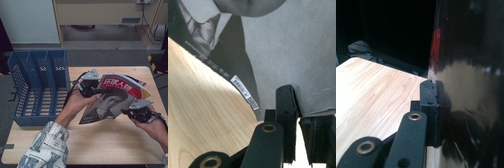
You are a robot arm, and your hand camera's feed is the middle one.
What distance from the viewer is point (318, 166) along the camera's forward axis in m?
0.165

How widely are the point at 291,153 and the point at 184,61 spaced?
192 millimetres

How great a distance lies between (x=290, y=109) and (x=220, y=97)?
0.447 feet

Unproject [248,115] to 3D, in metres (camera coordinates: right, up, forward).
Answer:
(-0.004, -0.035, 0.195)

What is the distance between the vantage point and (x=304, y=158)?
16.9 cm

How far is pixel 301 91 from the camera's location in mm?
93

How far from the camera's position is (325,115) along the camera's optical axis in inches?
3.02

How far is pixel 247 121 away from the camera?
0.628 feet

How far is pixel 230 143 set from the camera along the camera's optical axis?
18.0cm

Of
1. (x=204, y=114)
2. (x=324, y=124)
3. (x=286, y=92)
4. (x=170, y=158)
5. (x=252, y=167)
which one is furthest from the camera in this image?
(x=204, y=114)

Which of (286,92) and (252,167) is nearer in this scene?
(252,167)

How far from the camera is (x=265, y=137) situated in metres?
0.066

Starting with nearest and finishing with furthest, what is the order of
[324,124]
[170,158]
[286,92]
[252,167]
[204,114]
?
[252,167], [324,124], [286,92], [170,158], [204,114]

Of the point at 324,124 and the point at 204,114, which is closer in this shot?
the point at 324,124

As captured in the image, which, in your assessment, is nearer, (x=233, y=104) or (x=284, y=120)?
(x=284, y=120)

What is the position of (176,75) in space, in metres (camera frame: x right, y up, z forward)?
(-0.085, 0.009, 0.222)

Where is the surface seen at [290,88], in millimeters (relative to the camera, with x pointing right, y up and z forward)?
(22, -3, 99)

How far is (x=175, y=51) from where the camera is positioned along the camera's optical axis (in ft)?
0.792

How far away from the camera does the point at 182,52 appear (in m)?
0.242

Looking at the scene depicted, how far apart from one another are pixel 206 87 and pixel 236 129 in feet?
0.205

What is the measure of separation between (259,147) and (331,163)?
0.034m

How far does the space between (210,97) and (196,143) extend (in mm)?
52
